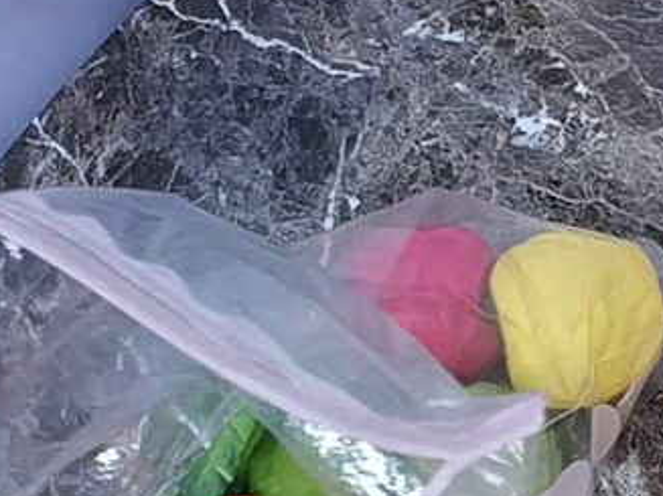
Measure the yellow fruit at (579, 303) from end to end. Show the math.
True span ≈ 6.9 cm
Opposite edges: (563, 231), (601, 401)
Apparent span = √((601 − 563)² + (401 − 231)²) = 174 px
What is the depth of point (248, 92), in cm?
47.4
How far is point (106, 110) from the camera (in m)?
0.55
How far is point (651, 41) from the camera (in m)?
0.34
